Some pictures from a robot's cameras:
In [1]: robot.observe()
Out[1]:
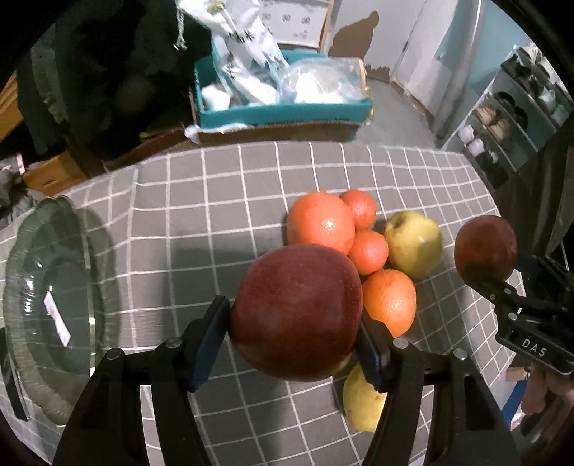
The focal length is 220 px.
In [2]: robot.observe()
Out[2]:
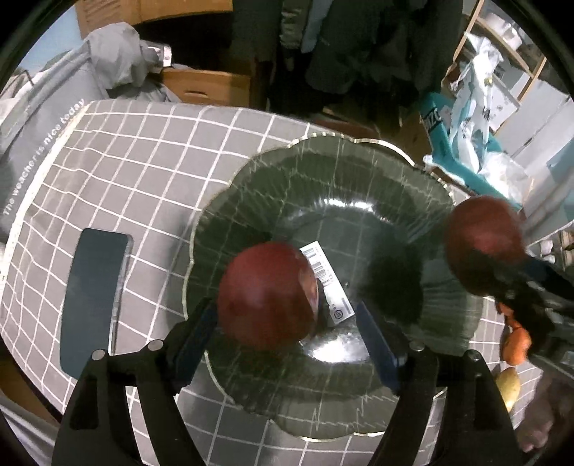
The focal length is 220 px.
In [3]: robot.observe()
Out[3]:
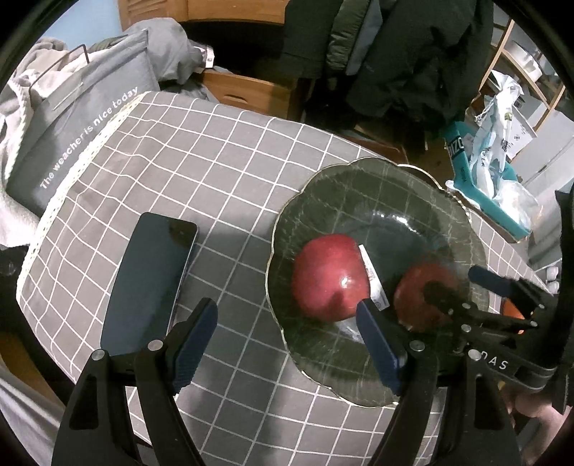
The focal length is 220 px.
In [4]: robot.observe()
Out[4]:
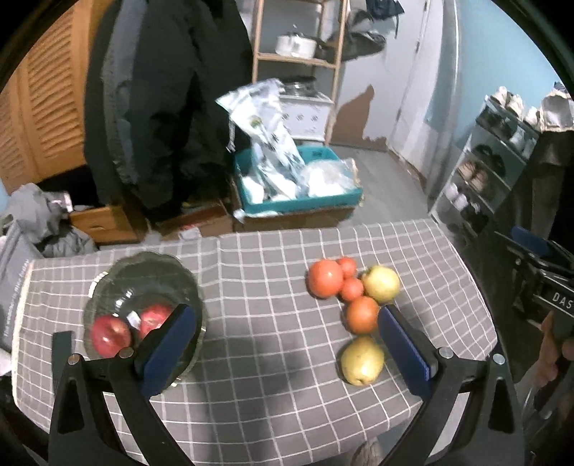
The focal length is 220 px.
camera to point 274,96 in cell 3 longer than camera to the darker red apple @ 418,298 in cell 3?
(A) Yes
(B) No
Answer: A
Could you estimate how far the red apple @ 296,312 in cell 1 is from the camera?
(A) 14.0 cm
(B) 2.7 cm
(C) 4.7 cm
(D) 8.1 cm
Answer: D
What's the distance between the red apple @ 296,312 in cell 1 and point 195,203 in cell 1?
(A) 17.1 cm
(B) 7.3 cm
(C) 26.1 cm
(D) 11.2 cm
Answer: A
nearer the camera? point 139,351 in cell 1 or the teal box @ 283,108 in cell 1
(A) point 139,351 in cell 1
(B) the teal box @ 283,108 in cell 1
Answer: A
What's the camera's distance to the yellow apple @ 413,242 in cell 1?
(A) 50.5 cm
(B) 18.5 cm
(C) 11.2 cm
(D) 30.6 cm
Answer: B
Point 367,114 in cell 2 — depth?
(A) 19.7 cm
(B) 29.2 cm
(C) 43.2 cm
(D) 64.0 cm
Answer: D
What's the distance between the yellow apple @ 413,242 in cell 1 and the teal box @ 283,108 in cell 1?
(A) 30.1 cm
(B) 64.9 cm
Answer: A
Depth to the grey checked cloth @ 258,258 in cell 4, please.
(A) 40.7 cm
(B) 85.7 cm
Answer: A
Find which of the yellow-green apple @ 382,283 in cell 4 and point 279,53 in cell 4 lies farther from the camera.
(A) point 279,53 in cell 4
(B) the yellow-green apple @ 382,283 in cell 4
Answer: A
